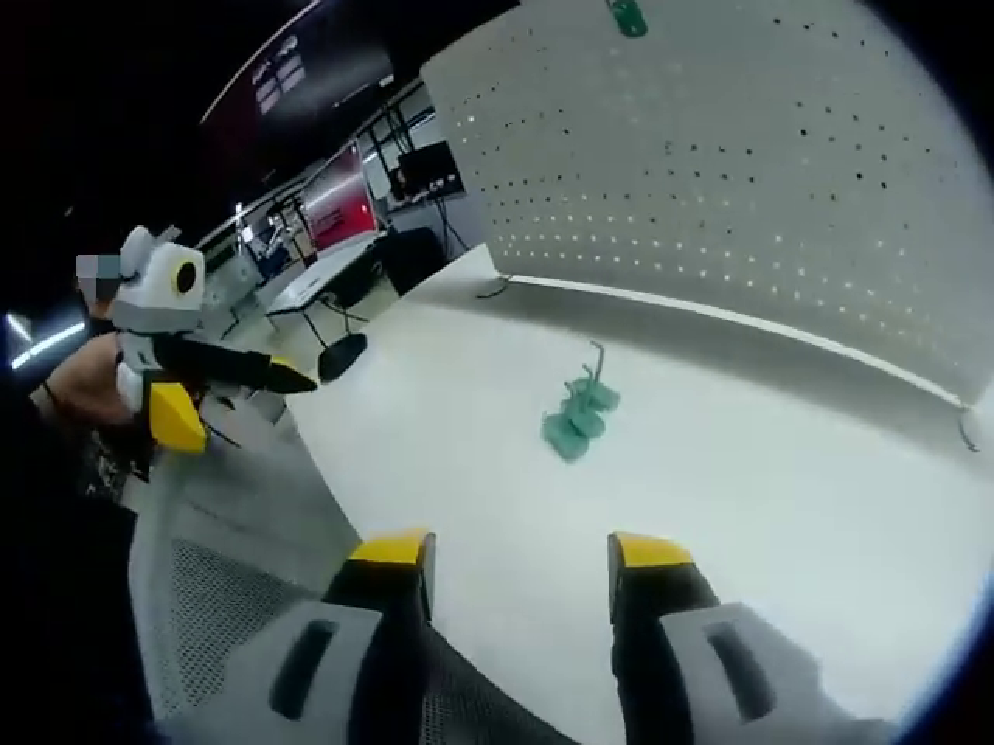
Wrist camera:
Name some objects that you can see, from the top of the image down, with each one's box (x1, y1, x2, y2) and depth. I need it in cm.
- red display screen: [303, 144, 377, 251], 64.6 cm
- black chair: [374, 228, 447, 295], 245.5 cm
- white table: [266, 231, 382, 345], 57.8 cm

